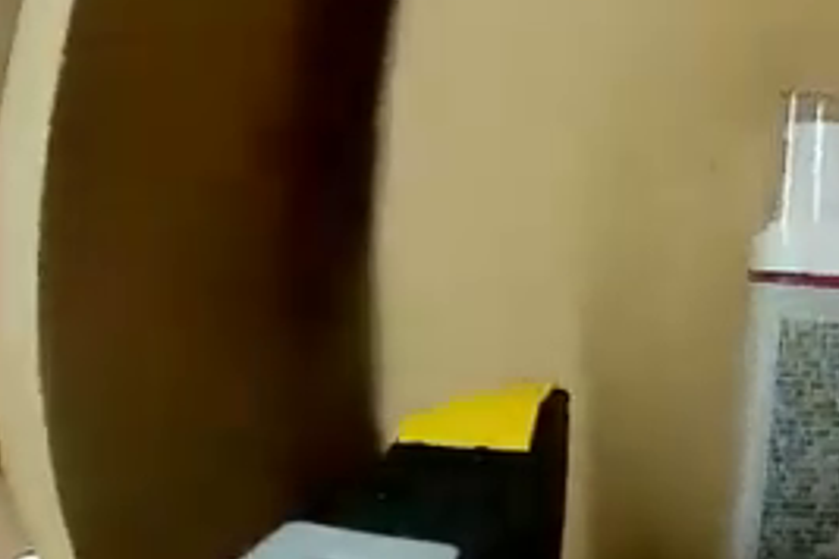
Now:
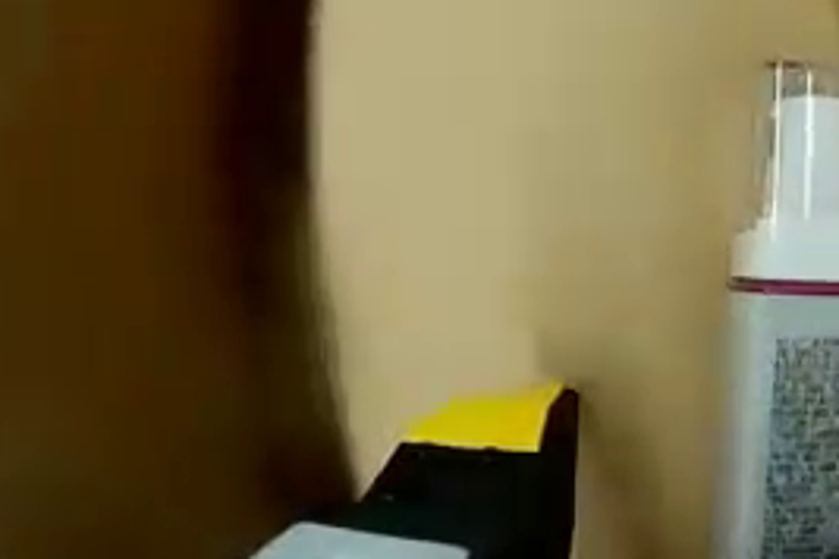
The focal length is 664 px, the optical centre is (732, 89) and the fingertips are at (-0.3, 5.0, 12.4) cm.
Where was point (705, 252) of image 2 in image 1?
[729, 245]
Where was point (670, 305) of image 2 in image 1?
[697, 288]
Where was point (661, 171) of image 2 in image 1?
[696, 171]
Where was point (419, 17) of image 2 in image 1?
[497, 14]
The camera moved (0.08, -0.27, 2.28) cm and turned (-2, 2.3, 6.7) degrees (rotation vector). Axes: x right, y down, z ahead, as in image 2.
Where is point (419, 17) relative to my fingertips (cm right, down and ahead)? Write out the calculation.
In image 1: (497, 14)
Lens distortion: too large to triangulate
Estimated depth ~ 13.7 cm
Right of the camera ~ -7.0 cm
Down from the camera ~ -1.6 cm
Offset = (right, down, depth) - fingertips = (-7.0, -1.6, 13.7) - (-0.3, 5.0, 12.4) = (-6.7, -6.6, 1.3) cm
Between the fingers? no
